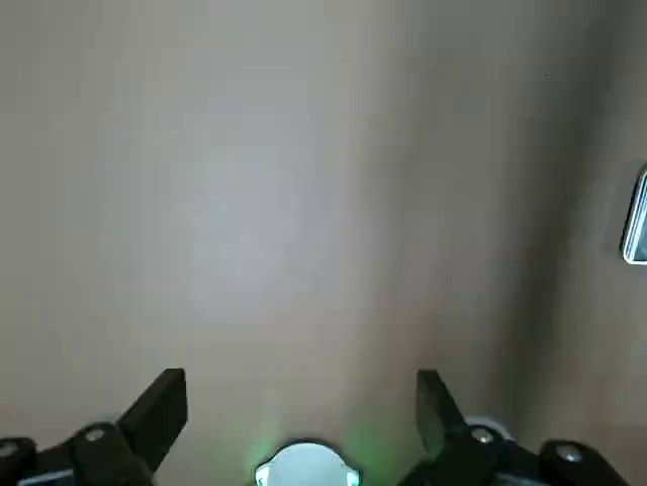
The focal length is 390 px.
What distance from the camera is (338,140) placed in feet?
1.83

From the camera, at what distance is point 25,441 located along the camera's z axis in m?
0.09

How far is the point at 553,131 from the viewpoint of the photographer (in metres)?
0.56

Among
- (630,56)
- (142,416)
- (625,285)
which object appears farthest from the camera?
(625,285)

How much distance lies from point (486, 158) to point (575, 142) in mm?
129

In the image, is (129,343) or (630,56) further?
(129,343)

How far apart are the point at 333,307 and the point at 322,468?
28.9 centimetres

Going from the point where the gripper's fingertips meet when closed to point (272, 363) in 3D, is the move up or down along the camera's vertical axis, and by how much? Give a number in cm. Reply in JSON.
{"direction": "down", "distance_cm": 14.3}

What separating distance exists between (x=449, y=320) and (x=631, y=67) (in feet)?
1.43

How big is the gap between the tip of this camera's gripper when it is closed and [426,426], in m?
0.05

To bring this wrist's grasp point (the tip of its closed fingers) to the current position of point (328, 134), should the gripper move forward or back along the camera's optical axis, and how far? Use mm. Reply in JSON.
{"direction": "forward", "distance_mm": 401}

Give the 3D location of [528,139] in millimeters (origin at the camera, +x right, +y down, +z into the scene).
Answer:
(291, -157, 559)

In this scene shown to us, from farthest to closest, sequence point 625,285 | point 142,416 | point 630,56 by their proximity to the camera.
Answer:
point 625,285
point 630,56
point 142,416

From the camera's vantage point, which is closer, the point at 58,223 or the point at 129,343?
the point at 58,223

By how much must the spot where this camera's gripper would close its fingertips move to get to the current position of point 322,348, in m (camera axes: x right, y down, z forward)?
(0.005, 0.115, 0.495)

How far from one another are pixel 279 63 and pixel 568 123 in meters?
0.42

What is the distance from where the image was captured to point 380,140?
0.56 metres

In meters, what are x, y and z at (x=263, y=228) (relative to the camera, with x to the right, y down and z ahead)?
(-0.094, -0.031, 0.594)

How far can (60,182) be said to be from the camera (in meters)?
0.57

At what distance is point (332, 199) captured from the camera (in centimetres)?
58.3

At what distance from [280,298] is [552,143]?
465 mm

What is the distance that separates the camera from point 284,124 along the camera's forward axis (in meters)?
0.55

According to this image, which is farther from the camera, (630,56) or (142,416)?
(630,56)

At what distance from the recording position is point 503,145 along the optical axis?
56.2cm

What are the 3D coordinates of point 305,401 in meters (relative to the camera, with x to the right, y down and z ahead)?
(-0.034, 0.265, 0.680)

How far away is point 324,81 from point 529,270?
1.393 ft

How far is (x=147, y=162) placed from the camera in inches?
22.33
